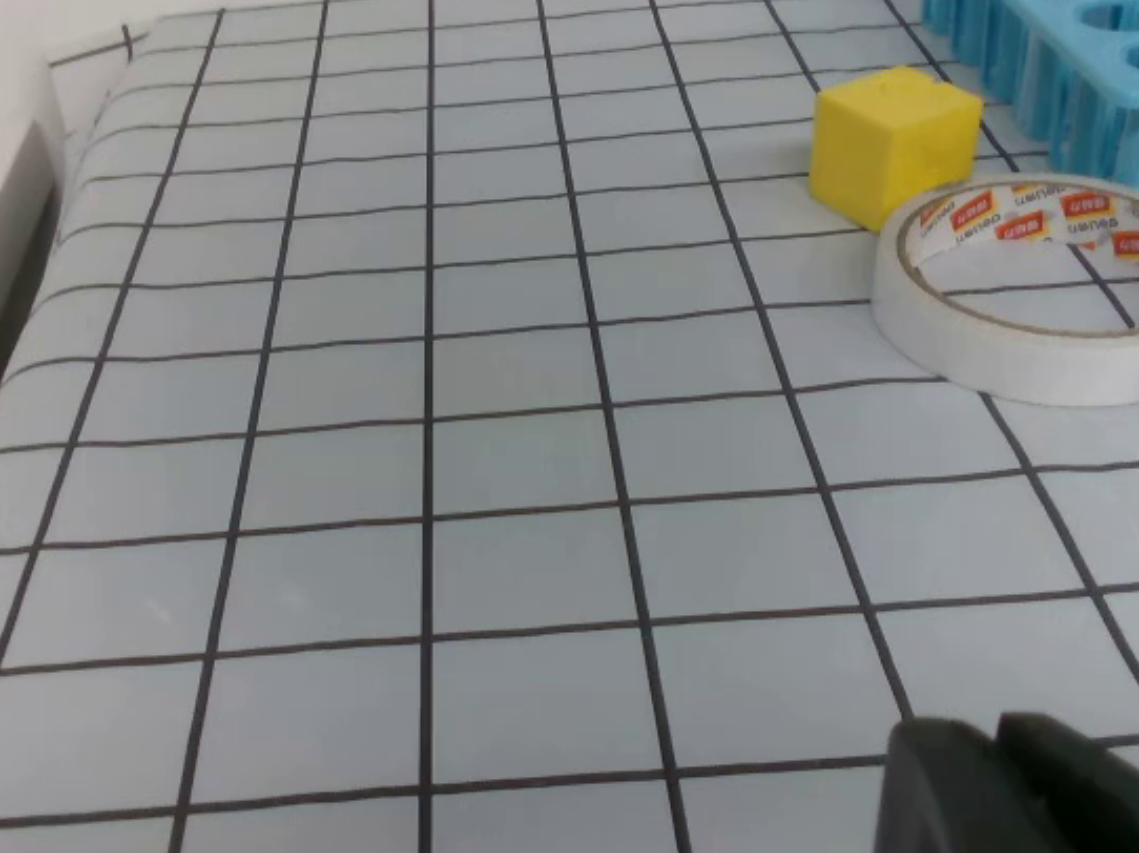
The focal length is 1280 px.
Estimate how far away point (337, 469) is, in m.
0.342
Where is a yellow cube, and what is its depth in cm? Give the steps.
Pixel: (894, 131)
Endpoints: (814, 142), (973, 156)
Size in pixels = sqrt((973 - 814)**2 + (156 - 142)**2) = 160 px
Real size ~ 4.9 cm
Distance from the camera = focal length * real size / size in pixels = 1280 * 4.9 / 160 = 39.2 cm
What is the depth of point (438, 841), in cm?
24.9
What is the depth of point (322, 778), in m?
0.262
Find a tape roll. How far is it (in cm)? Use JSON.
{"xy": [1005, 358], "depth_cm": 33.8}
